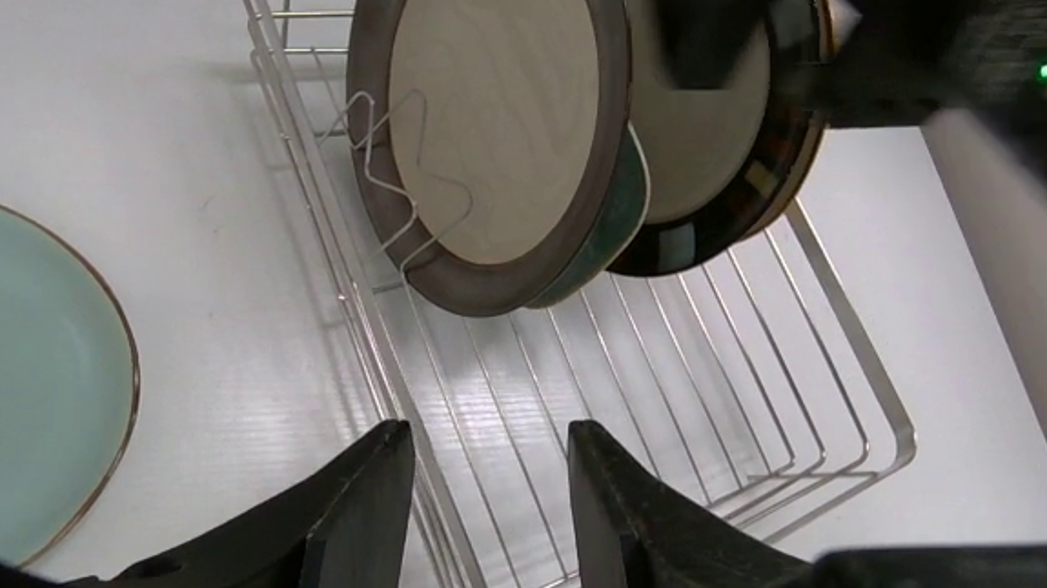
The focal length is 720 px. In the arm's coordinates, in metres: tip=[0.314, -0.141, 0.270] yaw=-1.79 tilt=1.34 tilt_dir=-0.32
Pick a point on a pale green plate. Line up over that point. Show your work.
Pale green plate: at (0, 399)
Going straight down, the gripper lands at: (297, 578)
Gap right in the image ≈ -0.145 m
Gap up in the image ≈ 0.072 m
Image right, in the arm's axes = (cos(yaw), sin(yaw)) = (cos(-1.79), sin(-1.79)) = (-0.217, -0.976)
Image up, in the arm's axes = (-sin(yaw), cos(yaw)) = (0.976, -0.217)
Move = gap right · image right + gap up · image up = -0.145 · (-0.217, -0.976) + 0.072 · (0.976, -0.217) = (0.102, 0.126) m
Goal = tip + move = (0.314, -0.141) + (0.102, 0.126) = (0.416, -0.015) m
Distance to move = √(0.102² + 0.126²) = 0.162 m
Already lined up (within 0.02 m)? 0.162 ≥ 0.02, so no
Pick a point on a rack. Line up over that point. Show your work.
Rack: at (747, 399)
Going straight down, the gripper lands at: (297, 578)
Gap right in the image ≈ 0.311 m
Gap up in the image ≈ 0.144 m
Image right, in the arm's axes = (cos(yaw), sin(yaw)) = (cos(-1.79), sin(-1.79)) = (-0.217, -0.976)
Image up, in the arm's axes = (-sin(yaw), cos(yaw)) = (0.976, -0.217)
Move = gap right · image right + gap up · image up = 0.311 · (-0.217, -0.976) + 0.144 · (0.976, -0.217) = (0.073, -0.335) m
Goal = tip + move = (0.314, -0.141) + (0.073, -0.335) = (0.387, -0.476) m
Distance to move = √(0.073² + (-0.335)²) = 0.343 m
Already lined up (within 0.02 m)? 0.343 ≥ 0.02, so no
